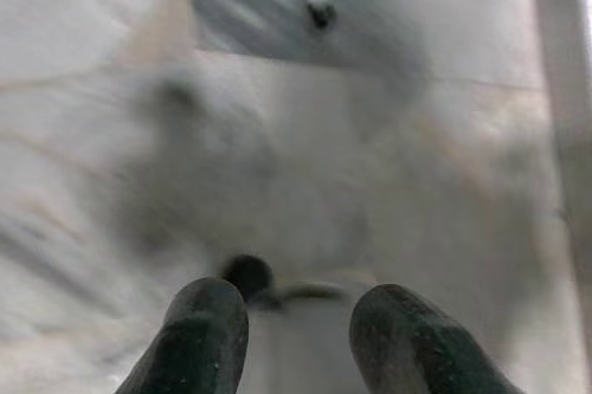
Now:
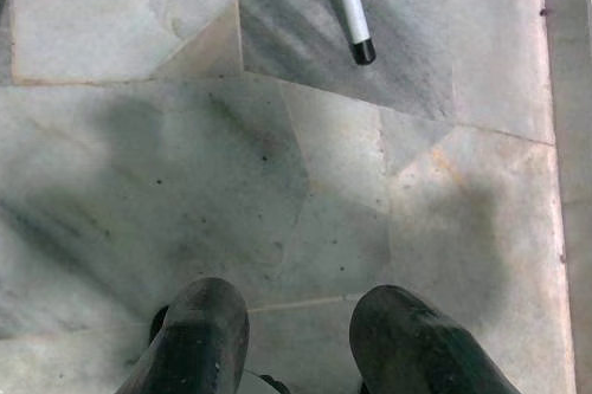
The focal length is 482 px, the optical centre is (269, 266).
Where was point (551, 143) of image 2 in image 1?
[539, 88]
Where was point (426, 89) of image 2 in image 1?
[395, 45]
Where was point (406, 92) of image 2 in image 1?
[373, 52]
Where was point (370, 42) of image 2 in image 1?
[328, 1]
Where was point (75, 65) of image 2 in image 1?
[22, 66]
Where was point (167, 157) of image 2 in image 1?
[125, 150]
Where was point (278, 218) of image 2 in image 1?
[246, 200]
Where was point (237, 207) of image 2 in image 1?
[202, 194]
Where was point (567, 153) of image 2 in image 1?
[558, 98]
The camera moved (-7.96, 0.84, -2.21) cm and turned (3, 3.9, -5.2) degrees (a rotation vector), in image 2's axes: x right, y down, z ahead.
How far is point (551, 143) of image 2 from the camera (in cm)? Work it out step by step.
Match in image 1: (539, 88)
Lens distortion: small
Without the rotation = (539, 88) rotated by (-3, -3.9, 5.2) degrees = (507, 144)
Disparity in x = 507 − 551 = -44 px
Pixels from centre = 507 − 269 = 238 px
Depth = (focal length × move right − pixels from centre × move ahead) ÷ disparity = (482 × (-7.96) − 238 × (-2.21)) ÷ (-44) = (-3836.72 − (-525.98)) ÷ (-44) = -3310.74 ÷ (-44) = 75.2 cm
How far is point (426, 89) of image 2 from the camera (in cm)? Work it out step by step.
Match in image 1: (395, 45)
Lens distortion: small
Without the rotation = (395, 45) rotated by (-3, -3.9, 5.2) degrees = (376, 88)
Disparity in x = 376 − 426 = -50 px
Pixels from centre = 376 − 269 = 107 px
Depth = (focal length × move right − pixels from centre × move ahead) ÷ disparity = (482 × (-7.96) − 107 × (-2.21)) ÷ (-50) = (-3836.72 − (-236.47)) ÷ (-50) = -3600.25 ÷ (-50) = 72.0 cm
